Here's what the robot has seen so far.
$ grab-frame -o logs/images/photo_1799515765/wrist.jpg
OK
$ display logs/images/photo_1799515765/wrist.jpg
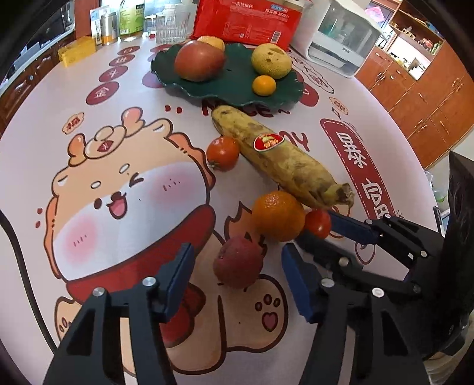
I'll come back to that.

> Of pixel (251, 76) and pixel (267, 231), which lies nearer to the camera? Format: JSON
{"answer": "pixel (267, 231)"}
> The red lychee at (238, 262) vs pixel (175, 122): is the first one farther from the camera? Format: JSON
{"answer": false}
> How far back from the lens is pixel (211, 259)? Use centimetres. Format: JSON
{"answer_cm": 13.0}
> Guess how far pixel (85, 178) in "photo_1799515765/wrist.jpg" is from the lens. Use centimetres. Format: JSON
{"answer_cm": 12.8}
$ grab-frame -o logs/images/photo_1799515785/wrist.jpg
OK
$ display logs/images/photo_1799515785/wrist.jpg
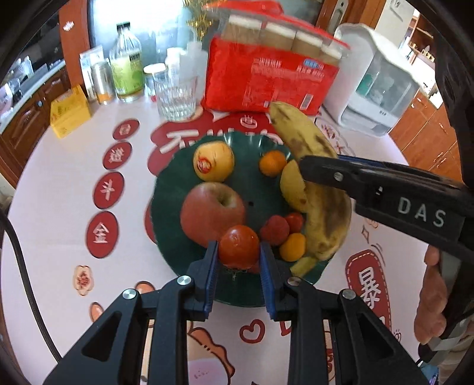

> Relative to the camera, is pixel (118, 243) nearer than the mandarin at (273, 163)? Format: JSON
{"answer": true}
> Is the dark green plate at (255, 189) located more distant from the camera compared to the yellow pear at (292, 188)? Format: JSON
{"answer": true}
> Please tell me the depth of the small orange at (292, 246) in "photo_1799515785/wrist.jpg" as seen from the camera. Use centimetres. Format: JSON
{"answer_cm": 18.9}
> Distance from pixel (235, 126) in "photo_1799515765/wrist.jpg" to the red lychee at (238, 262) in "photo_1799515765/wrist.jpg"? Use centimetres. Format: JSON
{"answer_cm": 11.4}
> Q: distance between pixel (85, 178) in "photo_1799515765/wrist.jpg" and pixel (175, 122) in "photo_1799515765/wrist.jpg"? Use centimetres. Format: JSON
{"answer_cm": 11.2}
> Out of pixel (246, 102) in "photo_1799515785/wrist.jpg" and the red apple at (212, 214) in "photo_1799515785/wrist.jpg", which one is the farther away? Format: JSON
{"answer": "pixel (246, 102) in \"photo_1799515785/wrist.jpg\""}
